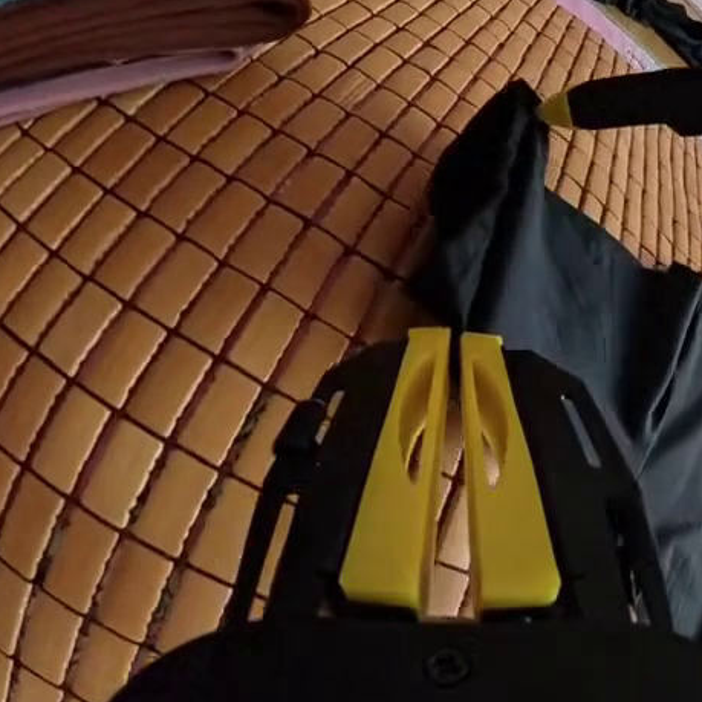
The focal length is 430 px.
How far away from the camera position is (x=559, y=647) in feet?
0.146

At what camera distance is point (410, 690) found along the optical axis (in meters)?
0.045

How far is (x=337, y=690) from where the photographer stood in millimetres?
47

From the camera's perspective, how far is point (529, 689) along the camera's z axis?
0.136ft

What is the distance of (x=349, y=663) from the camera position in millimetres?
50

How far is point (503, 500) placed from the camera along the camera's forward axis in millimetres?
72

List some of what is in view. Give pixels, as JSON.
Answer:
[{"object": "bamboo mat", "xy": [109, 315]}, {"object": "black short sleeve shirt", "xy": [644, 406]}]
